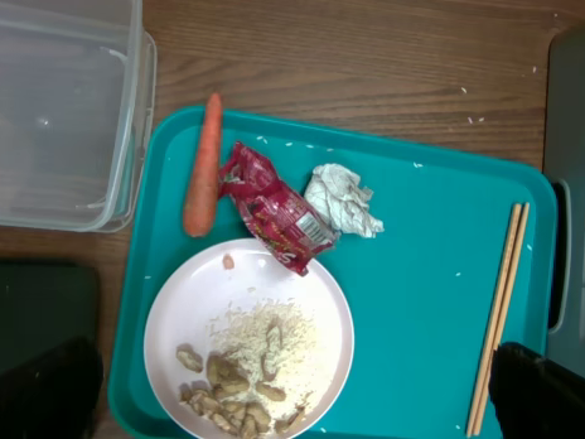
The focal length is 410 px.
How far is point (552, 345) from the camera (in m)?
0.405
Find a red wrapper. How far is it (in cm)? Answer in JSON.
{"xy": [284, 222], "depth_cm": 37.2}
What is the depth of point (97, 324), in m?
0.364
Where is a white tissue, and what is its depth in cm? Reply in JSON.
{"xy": [337, 198], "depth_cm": 36.4}
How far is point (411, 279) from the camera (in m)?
0.408
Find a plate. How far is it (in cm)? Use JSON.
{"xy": [208, 288], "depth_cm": 37.5}
